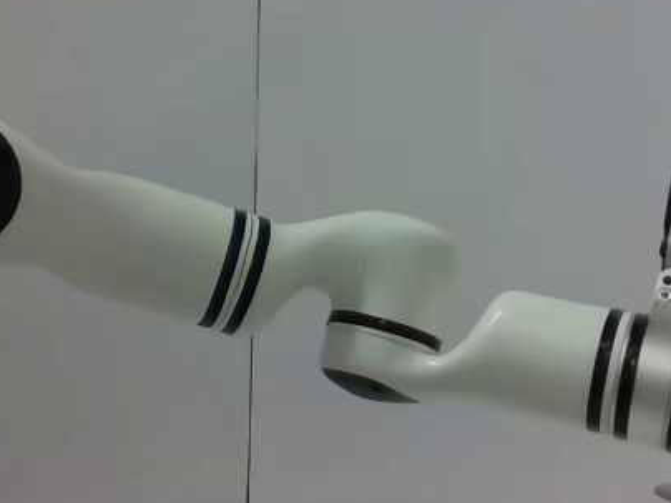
Question: I'd like the distance from the camera to pixel column 587, row 148.
(a) 184 mm
(b) 884 mm
(c) 403 mm
Answer: (b) 884 mm

Question: Would you say pixel column 248, row 452 sits under 380 mm away from the camera?
(a) Yes
(b) No
Answer: (b) No

Question: What's the range from the camera to pixel column 72, row 195?
(a) 261 mm
(b) 734 mm
(c) 438 mm
(d) 1231 mm
Answer: (c) 438 mm

Question: Could you estimate how far pixel column 191, row 145 is from the camera?
(a) 410 mm
(b) 1556 mm
(c) 210 mm
(d) 799 mm
Answer: (d) 799 mm

Question: Of the two, pixel column 377, row 72 and pixel column 494, row 366, which one is farther back?
(a) pixel column 494, row 366
(b) pixel column 377, row 72
Answer: (b) pixel column 377, row 72

Question: Depth of pixel column 226, row 19 from the viewer?
(a) 190 mm
(b) 1682 mm
(c) 812 mm
(d) 392 mm
Answer: (c) 812 mm

Question: What's the length of the vector from pixel column 248, row 452 to pixel column 226, row 19?
(a) 346 mm
(b) 671 mm
Answer: (a) 346 mm

